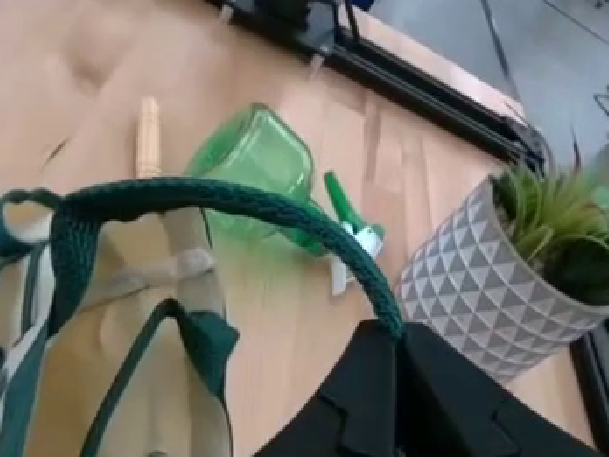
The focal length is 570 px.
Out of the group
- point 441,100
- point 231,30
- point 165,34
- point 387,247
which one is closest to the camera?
point 387,247

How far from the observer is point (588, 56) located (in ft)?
14.249

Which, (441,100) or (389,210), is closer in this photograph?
(389,210)

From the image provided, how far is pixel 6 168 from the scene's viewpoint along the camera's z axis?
372mm

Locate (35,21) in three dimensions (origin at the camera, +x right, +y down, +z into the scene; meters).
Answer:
(-0.211, -0.162, 0.471)

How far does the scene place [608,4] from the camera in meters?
5.294

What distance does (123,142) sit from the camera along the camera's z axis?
1.419 feet

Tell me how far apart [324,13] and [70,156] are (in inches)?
14.41

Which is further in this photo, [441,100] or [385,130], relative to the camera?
[441,100]

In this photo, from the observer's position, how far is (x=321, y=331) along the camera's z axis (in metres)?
0.404

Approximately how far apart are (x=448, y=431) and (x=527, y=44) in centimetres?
422.0

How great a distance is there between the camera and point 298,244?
0.442m

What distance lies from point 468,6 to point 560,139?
1173mm

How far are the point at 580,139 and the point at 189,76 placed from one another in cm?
322.4

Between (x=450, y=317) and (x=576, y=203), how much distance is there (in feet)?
0.380

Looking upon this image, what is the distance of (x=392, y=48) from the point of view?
2.439 ft

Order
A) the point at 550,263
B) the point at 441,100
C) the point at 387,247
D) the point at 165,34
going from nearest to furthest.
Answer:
the point at 550,263 → the point at 387,247 → the point at 165,34 → the point at 441,100

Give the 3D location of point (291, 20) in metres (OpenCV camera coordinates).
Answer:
(-0.013, -0.223, 0.625)

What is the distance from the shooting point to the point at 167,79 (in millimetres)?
502

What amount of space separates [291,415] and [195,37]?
375 millimetres

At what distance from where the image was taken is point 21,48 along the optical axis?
1.464 ft

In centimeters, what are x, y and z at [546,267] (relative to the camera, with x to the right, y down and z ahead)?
(16.0, 2.5, 36.4)

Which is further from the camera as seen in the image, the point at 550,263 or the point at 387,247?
the point at 387,247
